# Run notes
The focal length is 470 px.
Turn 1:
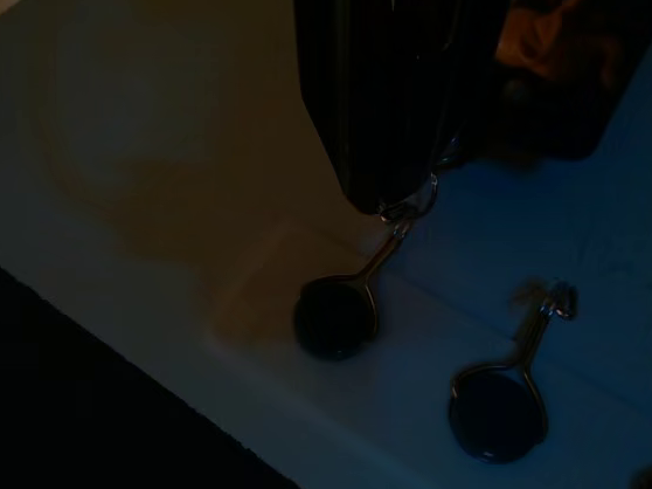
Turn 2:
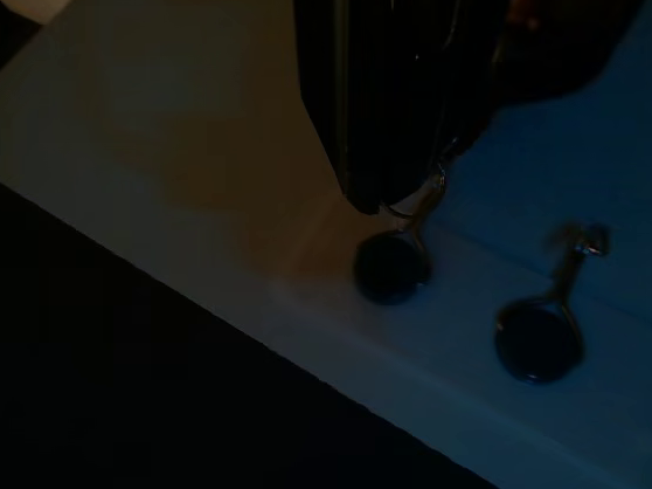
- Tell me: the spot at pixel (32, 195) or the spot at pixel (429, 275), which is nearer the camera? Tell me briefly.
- The spot at pixel (429, 275).
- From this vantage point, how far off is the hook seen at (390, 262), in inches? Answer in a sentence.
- The hook seen at (390, 262) sits about 4.9 in away.
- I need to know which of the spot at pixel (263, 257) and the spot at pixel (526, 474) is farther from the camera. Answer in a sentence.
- The spot at pixel (263, 257), it's more distant.
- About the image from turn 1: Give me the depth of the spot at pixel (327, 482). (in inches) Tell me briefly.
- Approximately 3.8 in.
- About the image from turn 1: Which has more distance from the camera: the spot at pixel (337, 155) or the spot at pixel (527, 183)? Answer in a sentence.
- The spot at pixel (527, 183) sits farther back.
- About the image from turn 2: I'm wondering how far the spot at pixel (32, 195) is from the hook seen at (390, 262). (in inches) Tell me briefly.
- ~4.6 in
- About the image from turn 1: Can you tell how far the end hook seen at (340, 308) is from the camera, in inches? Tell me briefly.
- Looks like 4.3 in.
